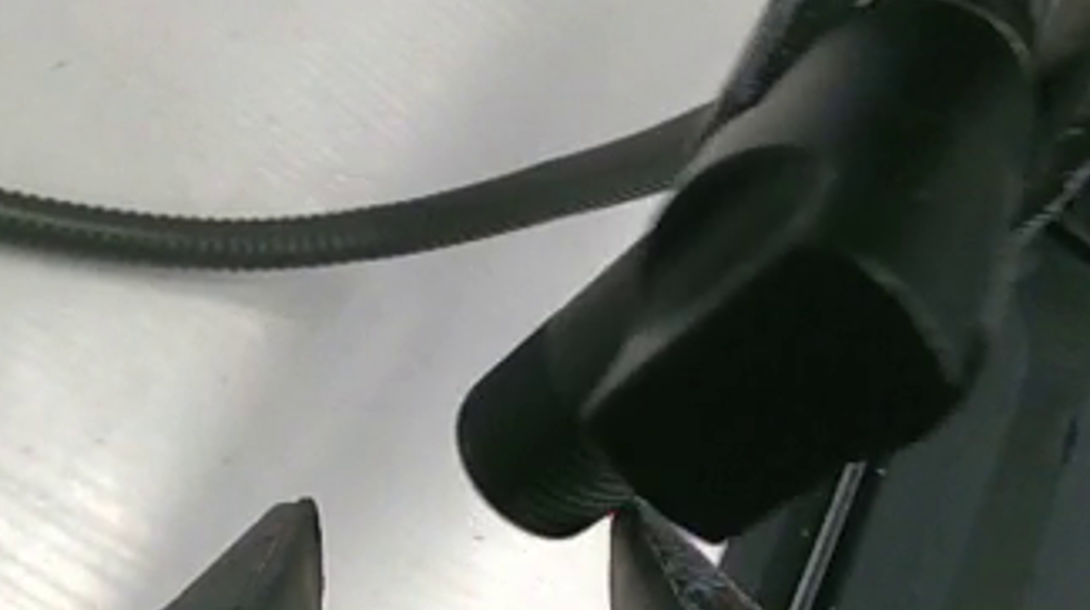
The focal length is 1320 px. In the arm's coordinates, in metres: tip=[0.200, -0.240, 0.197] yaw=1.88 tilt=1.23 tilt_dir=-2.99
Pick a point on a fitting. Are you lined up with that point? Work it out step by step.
Fitting: pixel (809, 246)
Where the gripper would land if lowered vertically: (469, 534)
Error right in the picture ~ -0.010 m (measured in the arm's xy plane; from this camera angle, the point appears right of the landing spot)
Error up in the picture ~ 0.003 m
Picture right, in the arm's axes = (cos(yaw), sin(yaw)) = (cos(1.88), sin(1.88)) = (-0.304, 0.953)
Picture up, in the arm's axes = (-sin(yaw), cos(yaw)) = (-0.953, -0.304)
Move = error right * picture right + error up * picture up = -0.010 * (-0.304, 0.953) + 0.003 * (-0.953, -0.304) = (0.000, -0.010) m
Target = tip + move = (0.200, -0.240) + (0.000, -0.010) = (0.200, -0.250) m
Length of the move = sqrt(0.000**2 + (-0.010)**2) = 0.010 m
Lined up (within 0.02 m)? 0.010 < 0.02, so yes
